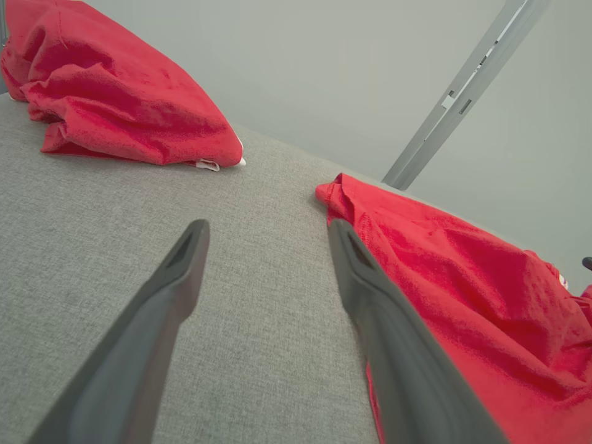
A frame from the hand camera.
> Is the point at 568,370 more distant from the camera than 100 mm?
Yes
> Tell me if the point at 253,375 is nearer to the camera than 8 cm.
No
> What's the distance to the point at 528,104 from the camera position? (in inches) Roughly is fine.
28
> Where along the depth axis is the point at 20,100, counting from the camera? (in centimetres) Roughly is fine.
26
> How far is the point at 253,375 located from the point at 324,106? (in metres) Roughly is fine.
0.64
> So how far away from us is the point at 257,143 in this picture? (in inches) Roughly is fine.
15
